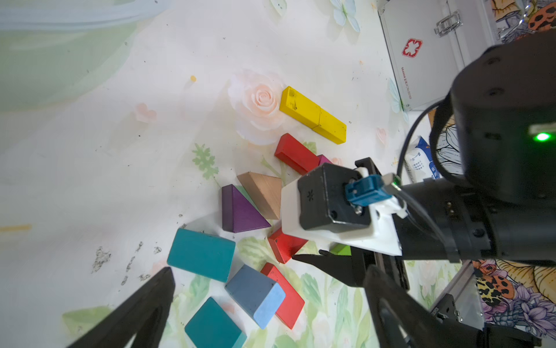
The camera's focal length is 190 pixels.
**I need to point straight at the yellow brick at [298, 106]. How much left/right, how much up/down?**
Right by 36 millimetres, up by 39 millimetres

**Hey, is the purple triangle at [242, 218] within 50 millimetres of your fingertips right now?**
Nope

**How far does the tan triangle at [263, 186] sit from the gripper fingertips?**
~109 millimetres

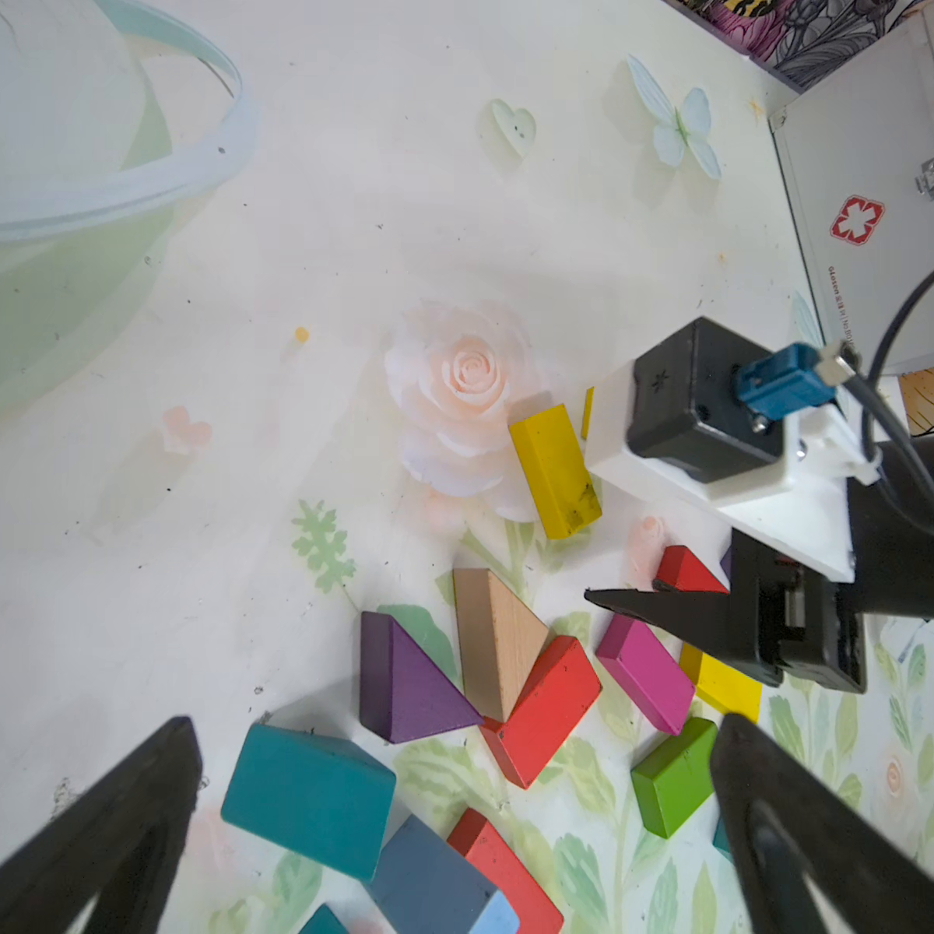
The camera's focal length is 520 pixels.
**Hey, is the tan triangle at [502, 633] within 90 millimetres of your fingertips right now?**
Nope

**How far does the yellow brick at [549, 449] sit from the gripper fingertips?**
~189 millimetres

